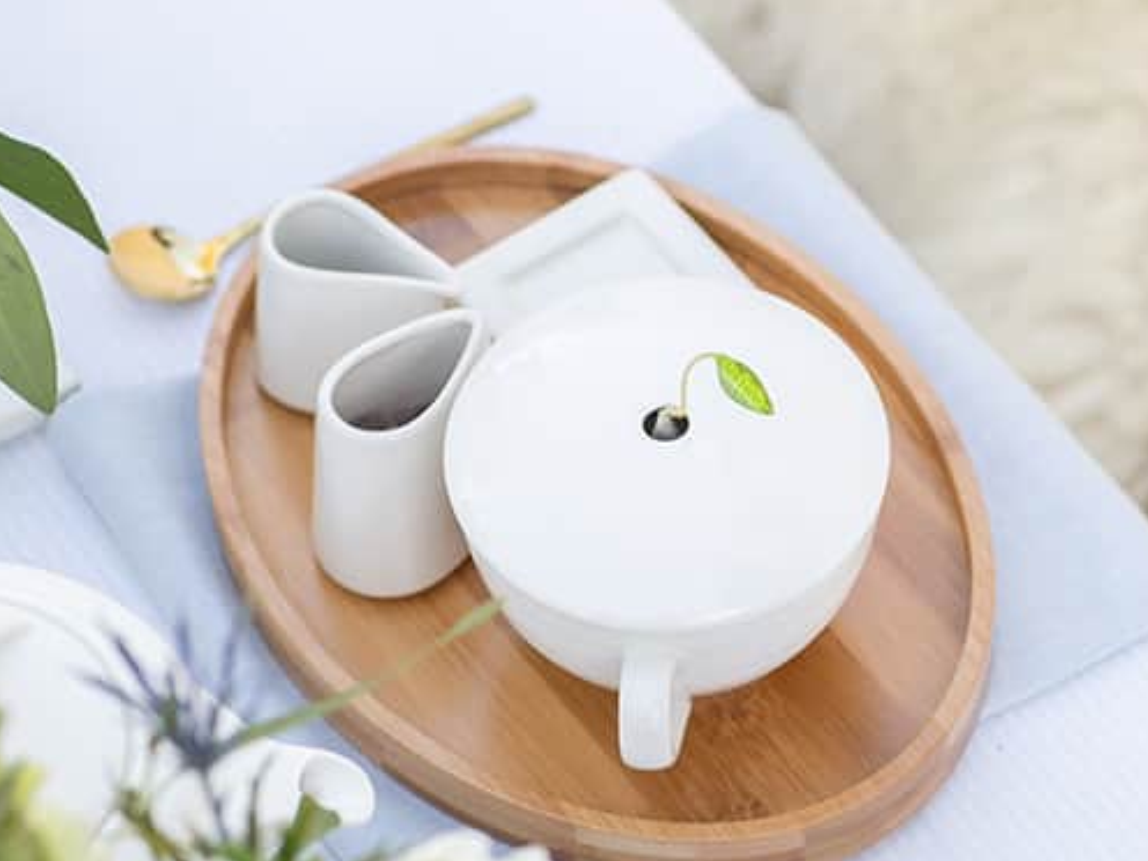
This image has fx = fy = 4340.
Prompt: what depth is the white ceramic teapot at <663, 494> at
Response: 1.34 metres

Prompt: Find the depth of the white ceramic cup at <389, 457>.
Response: 1.37 metres

Prompt: Work out how much farther the gold spoon at <204, 255> lies from the camera than point <47, 711> does.
Response: 0.22 metres

